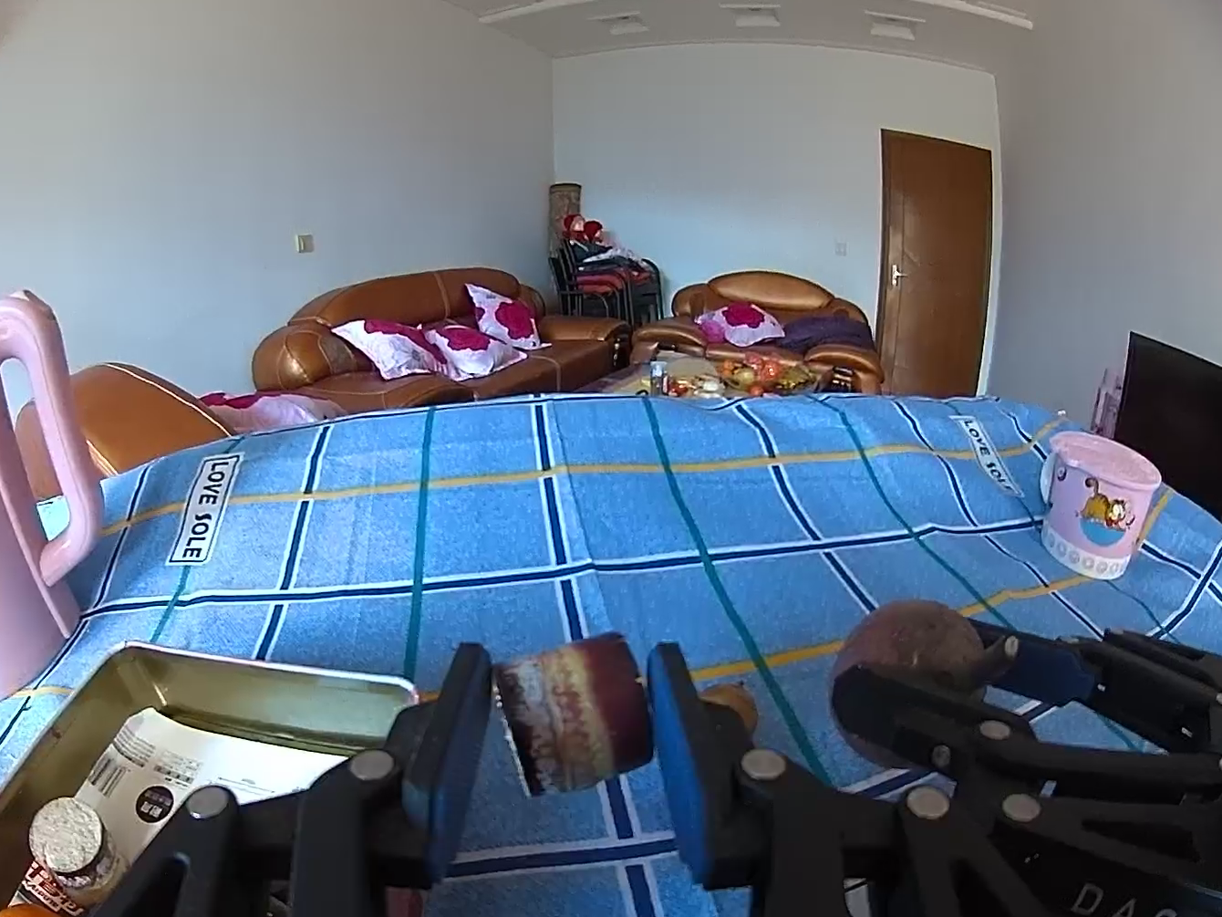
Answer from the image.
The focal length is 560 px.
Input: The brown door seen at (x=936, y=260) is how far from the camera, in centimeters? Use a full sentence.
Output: From the viewpoint of this photo, the brown door seen at (x=936, y=260) is 310.5 cm away.
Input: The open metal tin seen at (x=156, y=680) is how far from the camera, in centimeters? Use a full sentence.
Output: From the viewpoint of this photo, the open metal tin seen at (x=156, y=680) is 18.1 cm away.
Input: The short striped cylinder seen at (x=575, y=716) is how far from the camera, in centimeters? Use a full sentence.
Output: From the viewpoint of this photo, the short striped cylinder seen at (x=575, y=716) is 10.8 cm away.
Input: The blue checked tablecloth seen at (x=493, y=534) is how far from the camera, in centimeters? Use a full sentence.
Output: From the viewpoint of this photo, the blue checked tablecloth seen at (x=493, y=534) is 31.3 cm away.
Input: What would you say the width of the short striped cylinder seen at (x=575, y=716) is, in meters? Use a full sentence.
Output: A grasp on the short striped cylinder seen at (x=575, y=716) requires a jaw opening of about 0.029 m.
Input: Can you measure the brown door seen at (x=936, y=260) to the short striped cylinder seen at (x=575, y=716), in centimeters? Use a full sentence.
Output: The real-world distance between the brown door seen at (x=936, y=260) and the short striped cylinder seen at (x=575, y=716) is approximately 446.6 cm.
